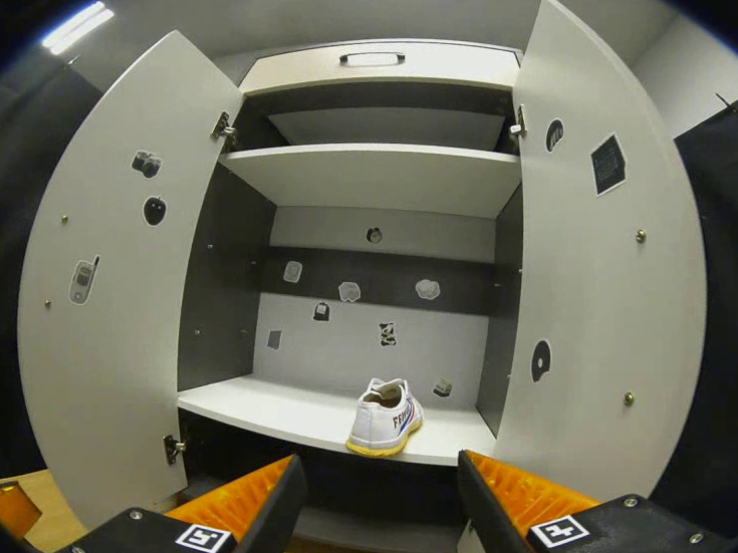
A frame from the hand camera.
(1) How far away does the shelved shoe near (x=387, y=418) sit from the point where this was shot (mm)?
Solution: Around 315 mm
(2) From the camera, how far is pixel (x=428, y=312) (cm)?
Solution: Around 66.4 cm
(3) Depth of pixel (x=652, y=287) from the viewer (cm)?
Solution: Around 11.4 cm
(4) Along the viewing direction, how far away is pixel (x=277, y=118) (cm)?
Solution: Around 57.9 cm
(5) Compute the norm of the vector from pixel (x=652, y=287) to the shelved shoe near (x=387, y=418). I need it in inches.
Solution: Around 11.4 in
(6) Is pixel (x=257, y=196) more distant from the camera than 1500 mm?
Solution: Nope
